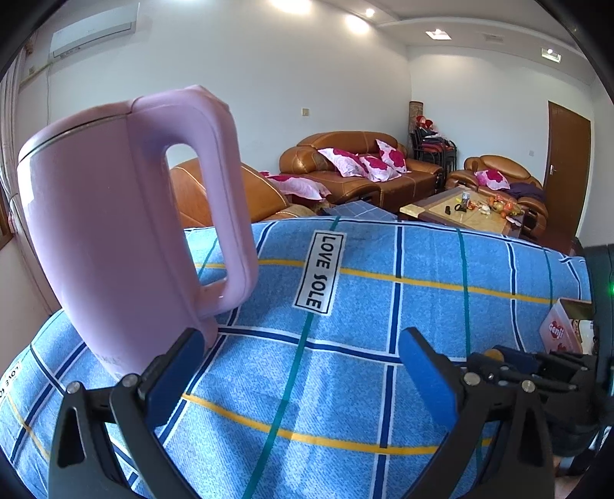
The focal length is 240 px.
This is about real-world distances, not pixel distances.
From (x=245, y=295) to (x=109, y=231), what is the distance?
105mm

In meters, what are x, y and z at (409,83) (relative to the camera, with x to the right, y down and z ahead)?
(1.983, -3.234, 2.984)

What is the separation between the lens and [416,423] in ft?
0.41

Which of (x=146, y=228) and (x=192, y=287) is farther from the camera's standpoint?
(x=192, y=287)

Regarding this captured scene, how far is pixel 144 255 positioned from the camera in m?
0.13

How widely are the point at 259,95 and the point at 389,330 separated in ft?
7.79

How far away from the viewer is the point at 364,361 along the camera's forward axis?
0.577ft

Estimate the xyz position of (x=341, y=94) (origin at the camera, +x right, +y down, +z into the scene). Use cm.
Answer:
(51.6, -208.4, 234.1)

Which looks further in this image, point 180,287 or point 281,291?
point 281,291

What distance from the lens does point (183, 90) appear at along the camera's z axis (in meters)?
0.09

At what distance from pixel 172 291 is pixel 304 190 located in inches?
46.63

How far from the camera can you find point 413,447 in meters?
0.11

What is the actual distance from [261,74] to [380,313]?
2449 mm

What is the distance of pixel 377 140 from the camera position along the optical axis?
2.62 meters

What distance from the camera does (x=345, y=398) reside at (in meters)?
0.15

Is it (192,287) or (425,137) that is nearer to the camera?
(192,287)

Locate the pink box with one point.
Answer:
(556, 334)

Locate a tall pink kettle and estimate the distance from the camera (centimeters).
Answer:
(114, 238), 10.6 centimeters

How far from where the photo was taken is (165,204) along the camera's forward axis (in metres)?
0.14
